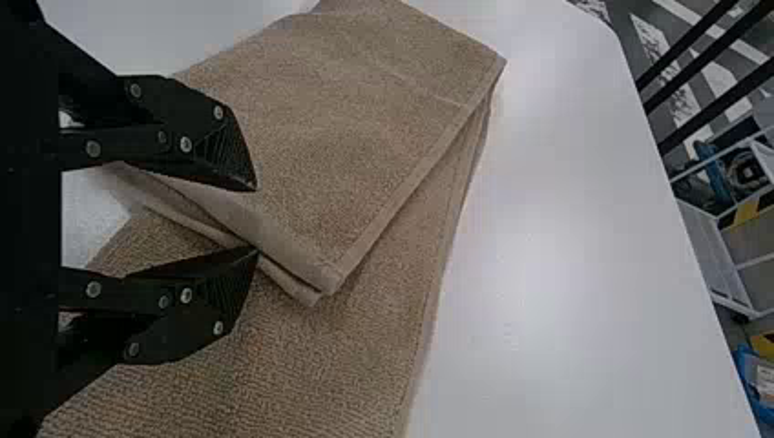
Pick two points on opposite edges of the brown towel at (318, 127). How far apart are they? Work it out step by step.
Actual span ≈ 16.8 cm
Edges: (209, 59), (415, 188)
Span in the image = √((415 − 209)² + (188 − 59)²) = 243 px
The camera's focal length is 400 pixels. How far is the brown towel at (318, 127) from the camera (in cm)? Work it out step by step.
Depth = focal length × actual span ÷ span in the image = 400 × 16.8 ÷ 243 = 27.7 cm
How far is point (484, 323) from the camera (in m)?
0.249
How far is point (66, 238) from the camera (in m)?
0.184
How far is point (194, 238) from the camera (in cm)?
20.3
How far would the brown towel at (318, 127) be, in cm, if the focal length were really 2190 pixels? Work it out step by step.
Depth = focal length × actual span ÷ span in the image = 2190 × 16.8 ÷ 243 = 151.4 cm
